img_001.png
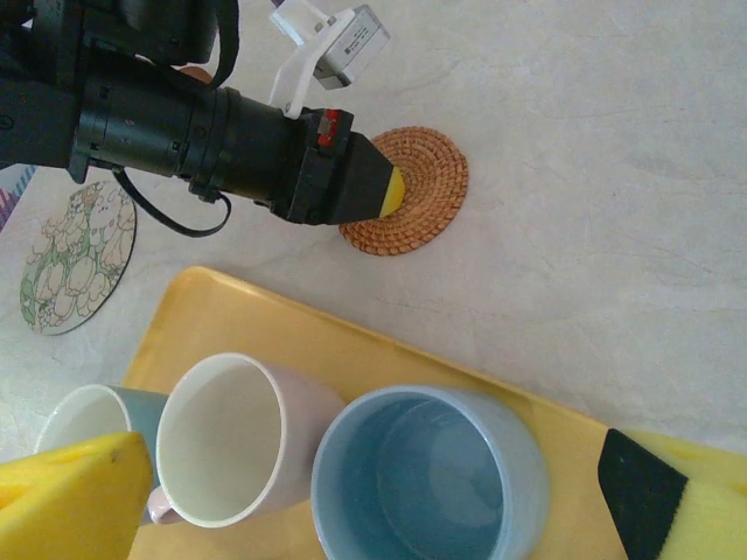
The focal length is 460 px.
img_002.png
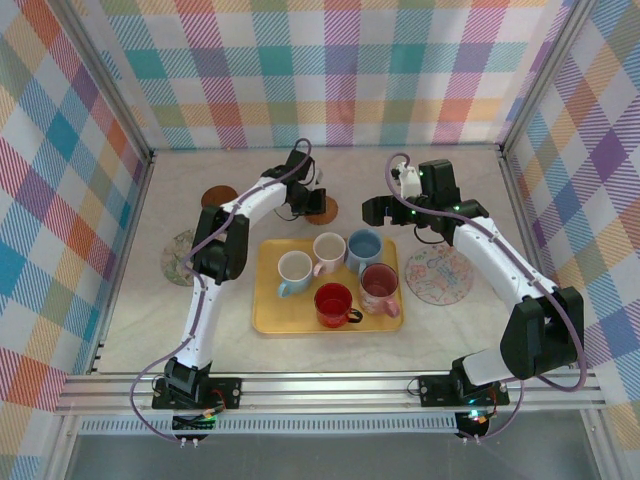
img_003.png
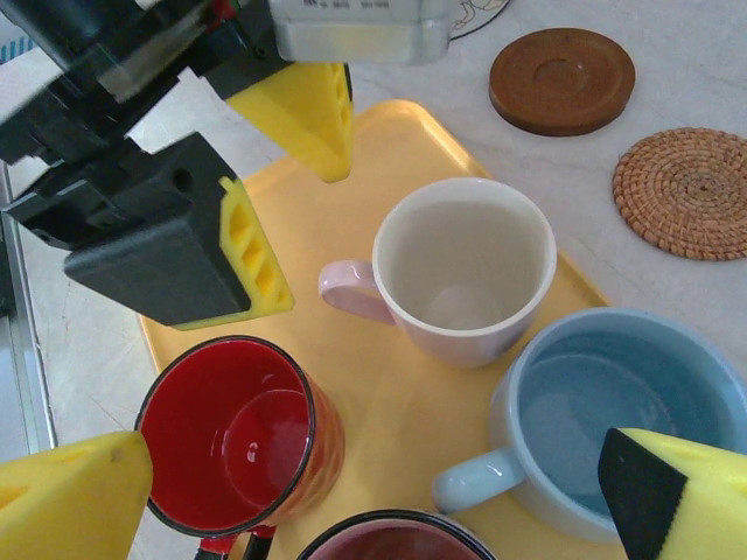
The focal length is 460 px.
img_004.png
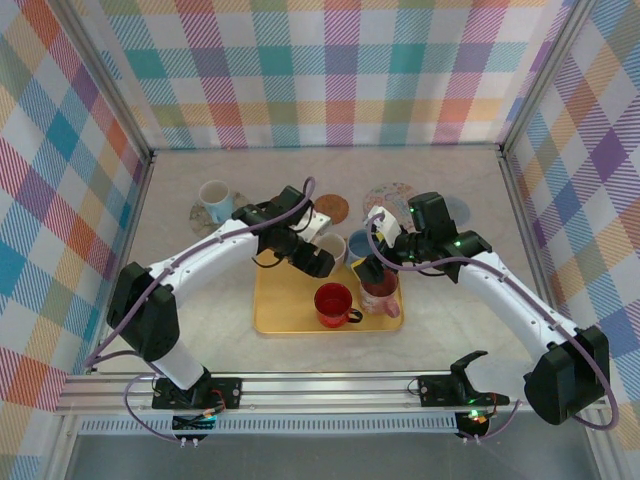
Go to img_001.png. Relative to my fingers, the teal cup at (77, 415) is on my left.
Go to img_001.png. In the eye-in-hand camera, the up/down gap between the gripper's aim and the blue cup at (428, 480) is 0.150 m down.
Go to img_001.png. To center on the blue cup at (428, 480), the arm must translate right.
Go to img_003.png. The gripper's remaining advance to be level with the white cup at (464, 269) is 0.187 m.
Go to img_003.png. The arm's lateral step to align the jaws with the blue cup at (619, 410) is 0.137 m right.
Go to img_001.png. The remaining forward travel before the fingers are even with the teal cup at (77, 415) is 0.148 m.
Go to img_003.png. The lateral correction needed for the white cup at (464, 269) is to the right.
